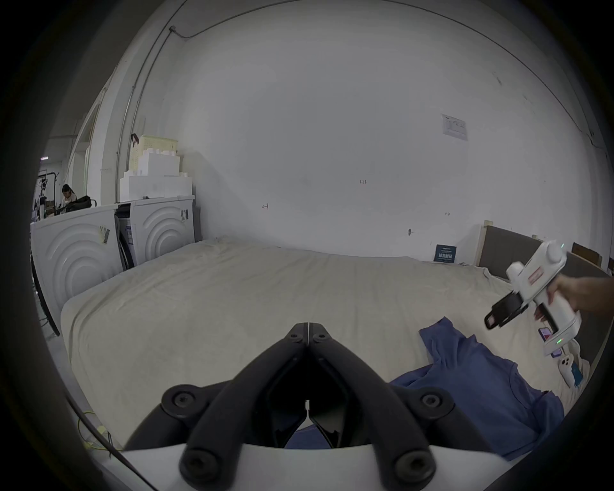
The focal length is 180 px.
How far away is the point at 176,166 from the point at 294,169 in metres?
0.880

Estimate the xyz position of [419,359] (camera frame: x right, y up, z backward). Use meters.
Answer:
(0.260, -0.265, -0.316)

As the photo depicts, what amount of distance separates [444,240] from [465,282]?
419mm

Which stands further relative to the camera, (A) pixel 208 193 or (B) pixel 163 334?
(A) pixel 208 193

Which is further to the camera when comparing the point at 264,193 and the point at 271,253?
the point at 264,193

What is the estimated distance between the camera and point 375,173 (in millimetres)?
1015

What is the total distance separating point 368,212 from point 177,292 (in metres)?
1.078

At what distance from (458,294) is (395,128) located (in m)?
1.017

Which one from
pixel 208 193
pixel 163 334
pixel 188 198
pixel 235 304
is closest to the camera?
pixel 163 334

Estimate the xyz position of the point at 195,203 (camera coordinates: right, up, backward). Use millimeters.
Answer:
(-956, 366, -1327)

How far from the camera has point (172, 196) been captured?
1.033 m

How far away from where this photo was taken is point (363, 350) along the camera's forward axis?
1.191 ft

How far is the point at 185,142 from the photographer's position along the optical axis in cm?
123.4

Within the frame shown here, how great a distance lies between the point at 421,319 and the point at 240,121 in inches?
62.42

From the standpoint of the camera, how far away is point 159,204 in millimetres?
883

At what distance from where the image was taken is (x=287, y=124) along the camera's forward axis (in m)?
1.044

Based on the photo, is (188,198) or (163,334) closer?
(163,334)

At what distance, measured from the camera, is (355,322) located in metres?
0.466

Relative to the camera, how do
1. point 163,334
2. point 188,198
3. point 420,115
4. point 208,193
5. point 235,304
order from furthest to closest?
1. point 208,193
2. point 188,198
3. point 420,115
4. point 235,304
5. point 163,334

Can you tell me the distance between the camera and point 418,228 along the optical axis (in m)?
1.031

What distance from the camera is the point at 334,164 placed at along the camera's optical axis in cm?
105.6

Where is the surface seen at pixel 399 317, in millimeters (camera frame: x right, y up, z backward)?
(279, -217, -475)

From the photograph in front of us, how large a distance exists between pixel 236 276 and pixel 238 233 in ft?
2.316
